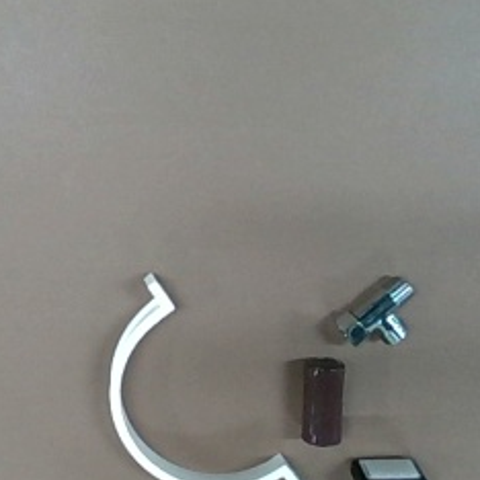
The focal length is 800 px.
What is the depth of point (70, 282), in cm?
58.6
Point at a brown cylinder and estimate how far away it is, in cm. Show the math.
Position in the image: (327, 374)
Edges: (321, 446), (324, 358)
Apparent size = √((324 - 321)² + (446 - 358)²) = 88 px
True size ≈ 6.6 cm
Depth = focal length · true size / apparent size = 800 · 6.6 / 88 = 60.0 cm
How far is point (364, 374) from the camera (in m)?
0.605
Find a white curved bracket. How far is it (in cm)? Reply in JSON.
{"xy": [275, 470], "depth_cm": 60.0}
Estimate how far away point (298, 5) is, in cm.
54.5
